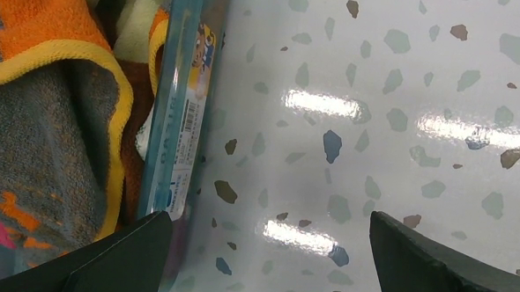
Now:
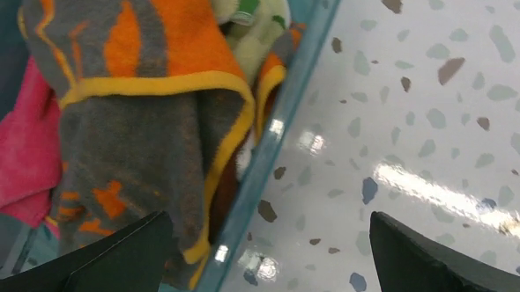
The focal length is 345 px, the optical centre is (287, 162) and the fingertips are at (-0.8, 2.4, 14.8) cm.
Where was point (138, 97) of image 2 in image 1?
out of view
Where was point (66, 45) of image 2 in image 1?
out of view
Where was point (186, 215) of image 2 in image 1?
[73, 215]
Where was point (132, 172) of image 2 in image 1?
[20, 178]
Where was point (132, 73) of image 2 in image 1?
out of view
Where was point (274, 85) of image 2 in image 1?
[159, 46]
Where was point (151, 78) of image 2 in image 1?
out of view
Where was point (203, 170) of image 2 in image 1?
[89, 160]
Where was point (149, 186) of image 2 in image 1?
[43, 189]
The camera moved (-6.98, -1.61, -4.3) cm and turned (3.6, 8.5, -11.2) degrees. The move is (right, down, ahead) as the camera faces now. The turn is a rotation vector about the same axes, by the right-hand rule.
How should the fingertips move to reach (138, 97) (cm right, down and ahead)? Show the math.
In image 1: out of view, so can't triangulate
Depth ≈ 18.2 cm
Right of the camera = (x − centre x) × depth / focal length = (138 − 287) × 18.2 / 345 = -7.9 cm
Down from the camera = (y − centre y) × depth / focal length = (97 − 162) × 18.2 / 345 = -3.4 cm
From the fingertips = (right, down, depth) − fingertips = (-7.9, -3.4, 18.2) − (-0.8, 2.4, 14.8) = (-7.1, -5.8, 3.4) cm
Would the fingertips close on that exact spot? no
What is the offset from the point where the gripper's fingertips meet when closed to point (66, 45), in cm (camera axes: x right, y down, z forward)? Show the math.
In image 1: out of view, so can't triangulate
Depth ≈ 18.8 cm
Right of the camera ≈ -12.2 cm
Down from the camera ≈ -6.5 cm
From the fingertips = (right, down, depth) − fingertips = (-12.2, -6.5, 18.8) − (-0.8, 2.4, 14.8) = (-11.4, -8.9, 4.0) cm
Would the fingertips close on that exact spot? no
